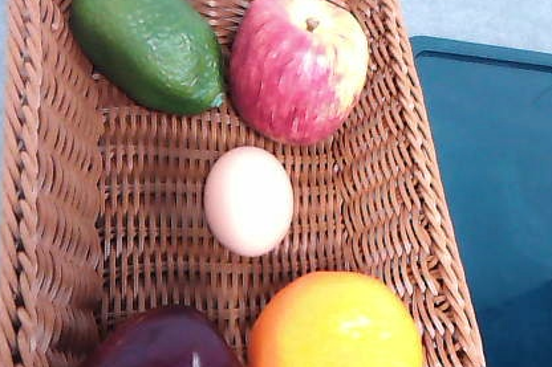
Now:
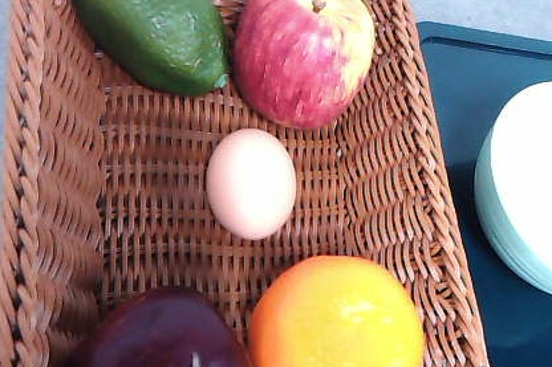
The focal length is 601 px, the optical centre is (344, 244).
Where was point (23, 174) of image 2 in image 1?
[22, 197]
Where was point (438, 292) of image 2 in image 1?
[436, 305]
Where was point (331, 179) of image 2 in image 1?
[328, 194]
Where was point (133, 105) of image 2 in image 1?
[131, 125]
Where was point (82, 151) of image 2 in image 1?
[81, 172]
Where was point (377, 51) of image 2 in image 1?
[371, 66]
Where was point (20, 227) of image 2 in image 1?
[19, 250]
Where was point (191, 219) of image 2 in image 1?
[190, 237]
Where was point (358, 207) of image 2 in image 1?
[356, 221]
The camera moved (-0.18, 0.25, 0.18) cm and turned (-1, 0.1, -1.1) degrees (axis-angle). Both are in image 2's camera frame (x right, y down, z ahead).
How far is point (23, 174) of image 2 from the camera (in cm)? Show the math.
Same point in image 1: (22, 197)
Lens distortion: small
Corrected for the turn = (22, 197) rotated by (1, -0.1, 1.1) degrees = (21, 180)
Disparity in y = 180 - 174 = 6 px, too small to triangulate
Depth by eye ≈ 23.3 cm
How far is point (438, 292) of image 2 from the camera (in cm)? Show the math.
Same point in image 1: (436, 305)
Lens distortion: small
Corrected for the turn = (436, 305) rotated by (1, -0.1, 1.1) degrees = (434, 296)
Disparity in x = 434 - 438 = -4 px, too small to triangulate
Depth by eye ≈ 29.5 cm
